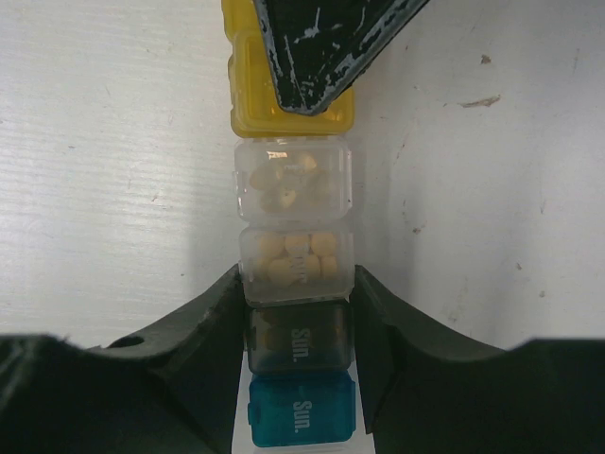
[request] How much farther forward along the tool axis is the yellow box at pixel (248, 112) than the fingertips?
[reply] Something like 2.4 centimeters.
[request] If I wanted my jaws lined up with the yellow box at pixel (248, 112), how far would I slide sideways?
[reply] 1.7 centimeters to the left to line up with the yellow box at pixel (248, 112).
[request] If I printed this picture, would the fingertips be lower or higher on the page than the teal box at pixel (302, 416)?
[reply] The fingertips are higher in the picture.
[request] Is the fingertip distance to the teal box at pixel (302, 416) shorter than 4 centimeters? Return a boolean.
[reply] False
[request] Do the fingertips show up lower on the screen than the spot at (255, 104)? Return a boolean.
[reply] True.
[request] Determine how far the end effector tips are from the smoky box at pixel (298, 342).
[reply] Around 2.9 centimeters to the smoky box at pixel (298, 342).
